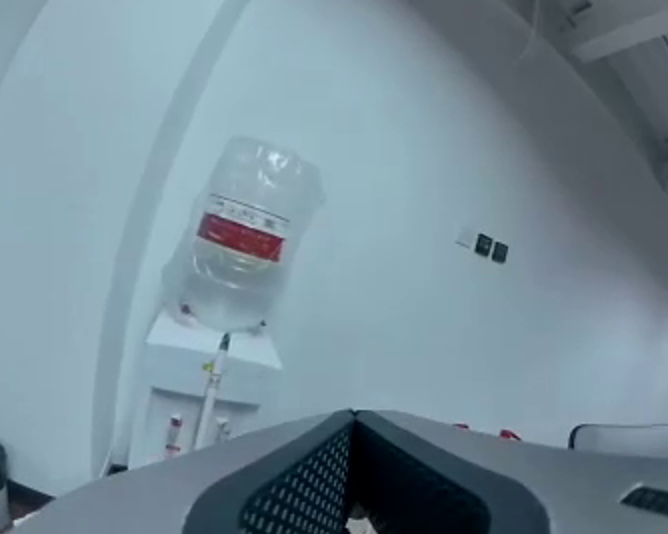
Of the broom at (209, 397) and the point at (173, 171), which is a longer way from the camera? the point at (173, 171)
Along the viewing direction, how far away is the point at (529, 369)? 153.4cm
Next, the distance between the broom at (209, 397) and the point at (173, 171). 71.8cm
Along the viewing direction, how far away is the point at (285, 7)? 94.8cm
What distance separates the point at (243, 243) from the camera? 64.3cm
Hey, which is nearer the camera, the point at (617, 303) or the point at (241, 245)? the point at (241, 245)
